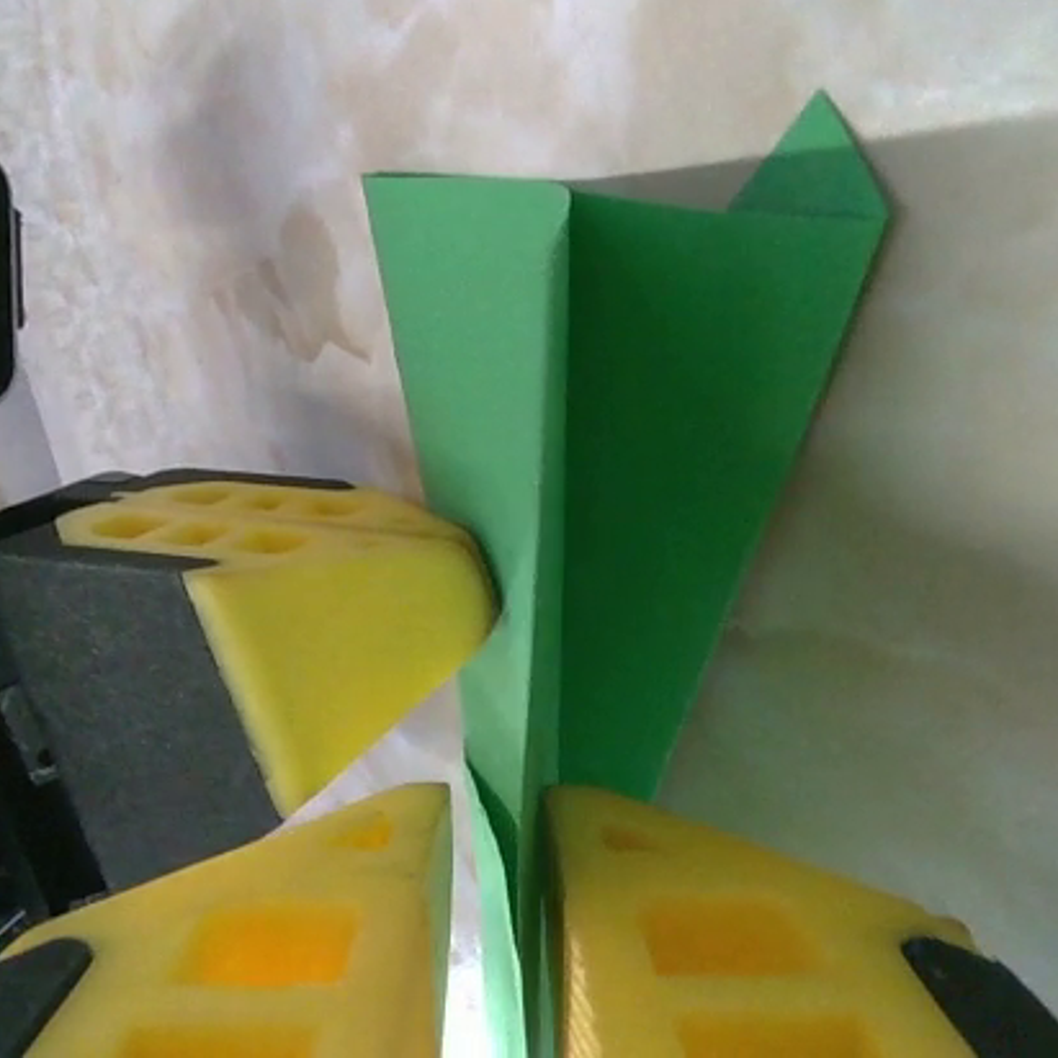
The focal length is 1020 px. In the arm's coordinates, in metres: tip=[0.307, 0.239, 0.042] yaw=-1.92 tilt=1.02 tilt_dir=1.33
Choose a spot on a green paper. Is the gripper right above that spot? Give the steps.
Green paper: at (613, 361)
Spot straight below the gripper: (742, 706)
Gap right in the image: about -0.020 m
Gap up in the image: about 0.033 m
Image right, in the arm's axes = (cos(yaw), sin(yaw)) = (cos(-1.92), sin(-1.92)) = (-0.342, -0.940)
Image up, in the arm's axes = (-sin(yaw), cos(yaw)) = (0.940, -0.342)
Move = gap right * image right + gap up * image up = -0.020 * (-0.342, -0.940) + 0.033 * (0.940, -0.342) = (0.038, 0.008) m
New position = tip + move = (0.307, 0.239) + (0.038, 0.008) = (0.345, 0.247) m
Length of the move = sqrt(0.038^2 + 0.008^2) = 0.039 m
Lined up (within 0.02 m)? 0.039 >= 0.02, so no
